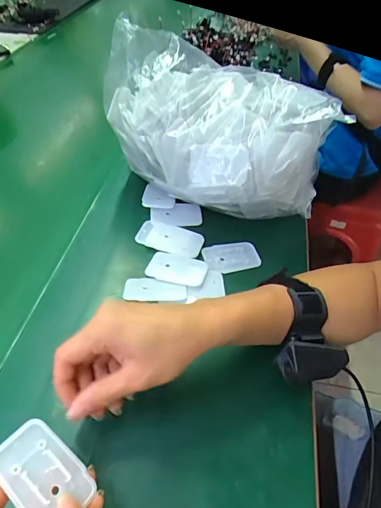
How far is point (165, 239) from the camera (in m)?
0.469
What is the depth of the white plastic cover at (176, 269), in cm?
44.3
